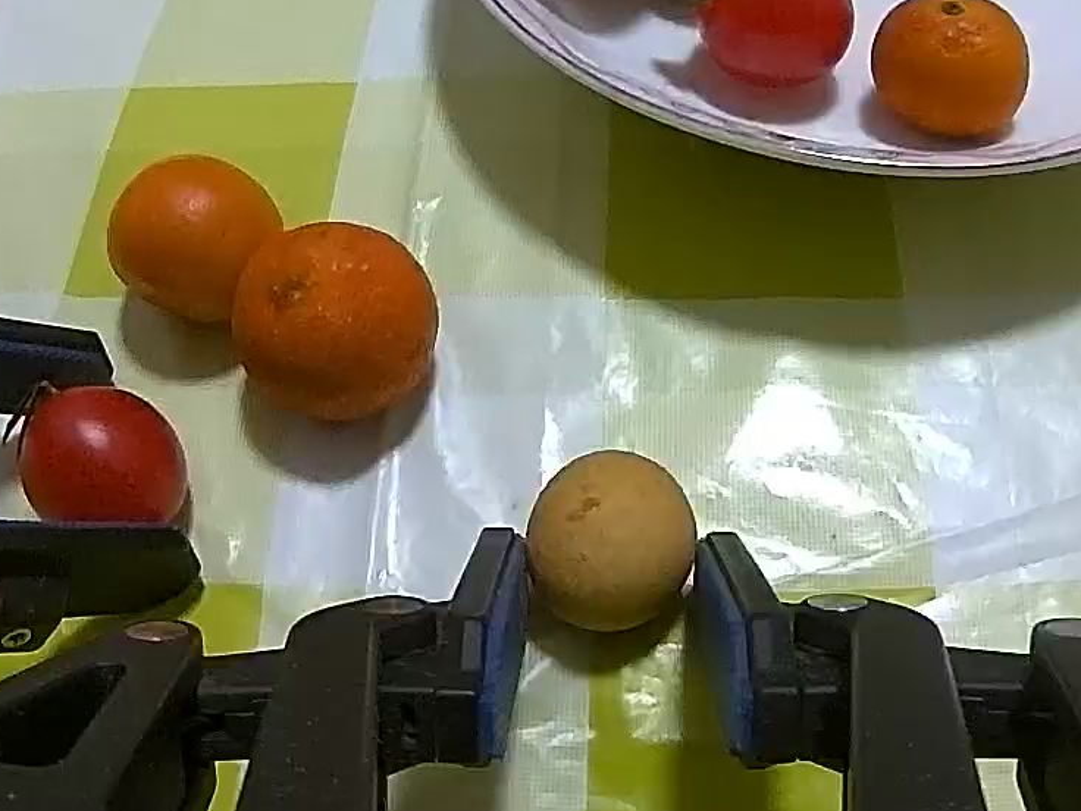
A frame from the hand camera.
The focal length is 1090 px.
If this picture were projected onto a translucent screen, which side would the small orange located at column 338, row 315 be on for someone watching from behind it: right or left?
right
If the red cherry tomato located at column 779, row 16 were pushed straight toward the small orange located at column 338, row 315, which way would it move from the camera's view, left or right?
left
